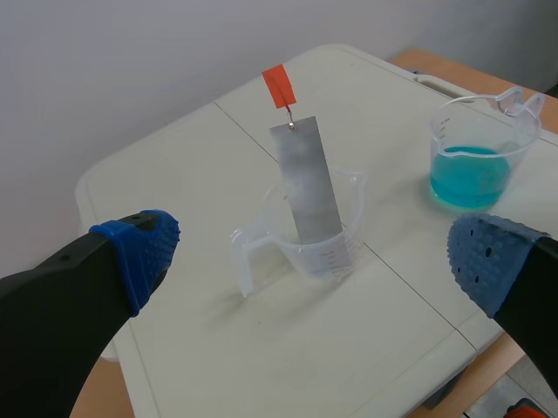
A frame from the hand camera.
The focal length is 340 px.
- Is the gap between the camera and the surface at [91, 188] smaller than 100 centimetres?
- Yep.
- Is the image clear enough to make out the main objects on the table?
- Yes, the main objects on the table are clear enough to make out.
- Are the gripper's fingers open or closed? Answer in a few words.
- The fingers are open.
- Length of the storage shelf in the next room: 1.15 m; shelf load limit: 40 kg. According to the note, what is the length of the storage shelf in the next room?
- The storage shelf is 1.15 m long.
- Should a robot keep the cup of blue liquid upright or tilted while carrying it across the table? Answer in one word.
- Upright
